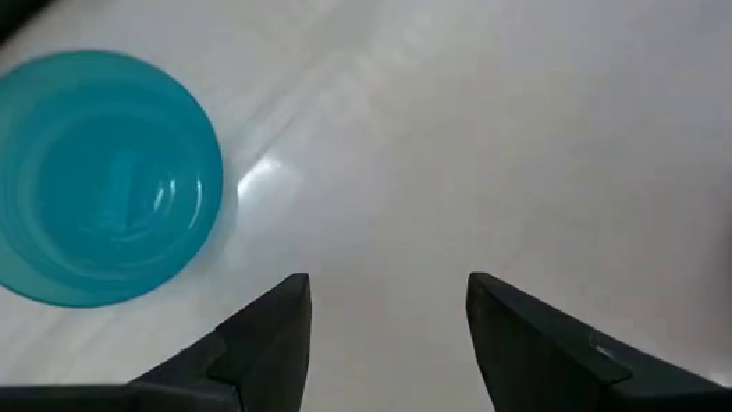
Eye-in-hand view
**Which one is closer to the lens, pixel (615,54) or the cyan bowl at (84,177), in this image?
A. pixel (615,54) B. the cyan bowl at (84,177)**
B

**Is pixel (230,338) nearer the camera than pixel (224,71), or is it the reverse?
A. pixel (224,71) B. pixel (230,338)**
B

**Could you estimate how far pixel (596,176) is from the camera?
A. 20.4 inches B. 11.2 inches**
B

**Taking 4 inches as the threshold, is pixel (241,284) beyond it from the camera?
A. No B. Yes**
B

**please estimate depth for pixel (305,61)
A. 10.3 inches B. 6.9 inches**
A

